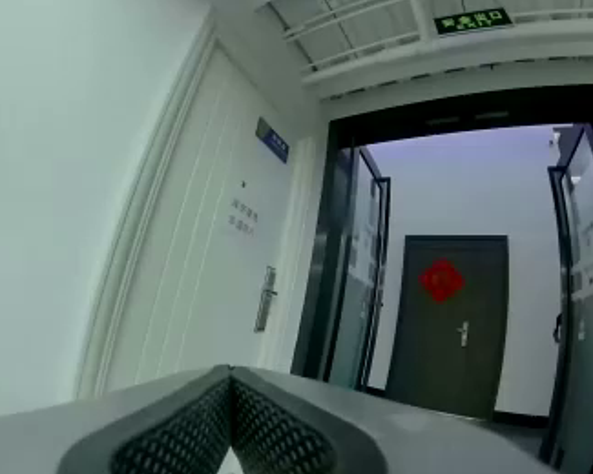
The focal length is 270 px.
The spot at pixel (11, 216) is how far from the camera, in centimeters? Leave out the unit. 42.3
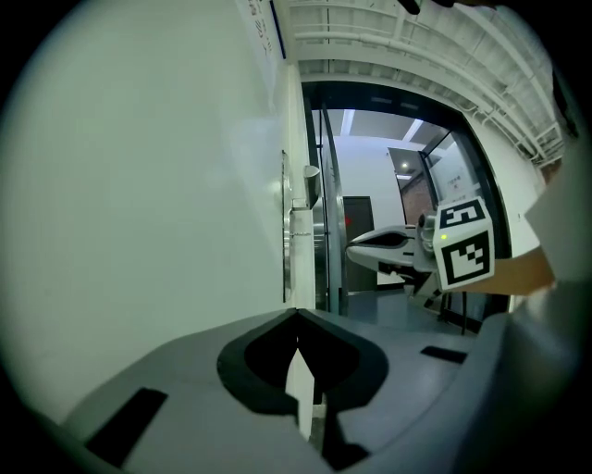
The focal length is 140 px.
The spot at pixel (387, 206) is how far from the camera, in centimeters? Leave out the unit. 292.8
